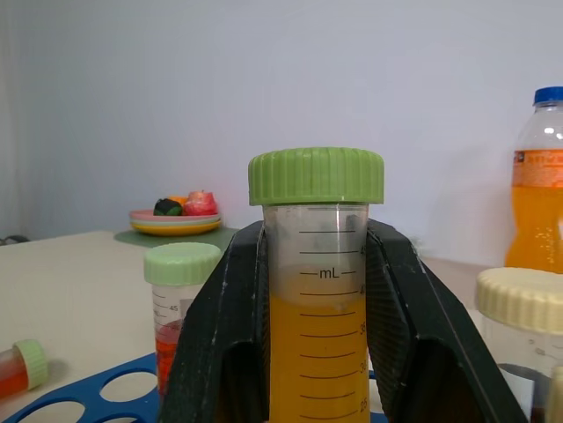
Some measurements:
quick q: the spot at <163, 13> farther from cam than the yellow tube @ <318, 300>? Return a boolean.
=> true
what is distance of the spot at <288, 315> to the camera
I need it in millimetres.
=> 87 mm
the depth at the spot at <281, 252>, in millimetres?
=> 88 mm
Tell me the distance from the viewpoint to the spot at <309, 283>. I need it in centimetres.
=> 8.4 cm
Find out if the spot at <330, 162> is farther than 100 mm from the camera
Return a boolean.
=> false
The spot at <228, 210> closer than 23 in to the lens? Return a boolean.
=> false
